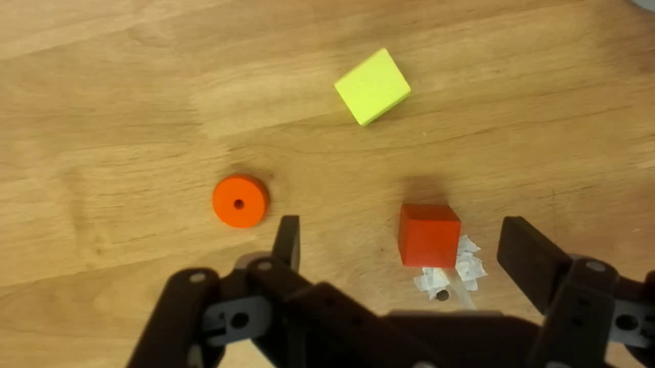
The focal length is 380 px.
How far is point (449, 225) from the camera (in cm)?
22.3
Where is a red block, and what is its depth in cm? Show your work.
Position in the image: (431, 225)
Opposite edges: (428, 266), (430, 205)
Apparent span = √((430 - 428)² + (266 - 205)²) = 61 px
Real span ≈ 3.9 cm
Distance = focal length × real span / apparent span = 380 × 3.9 / 61 = 24.3 cm
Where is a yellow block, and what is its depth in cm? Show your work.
Position in the image: (374, 87)
Opposite edges: (347, 105), (398, 70)
Apparent span = √((398 - 347)² + (105 - 70)²) = 62 px
Real span ≈ 3.3 cm
Distance = focal length × real span / apparent span = 380 × 3.3 / 62 = 20.2 cm
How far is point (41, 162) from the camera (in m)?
0.258
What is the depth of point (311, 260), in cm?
26.8
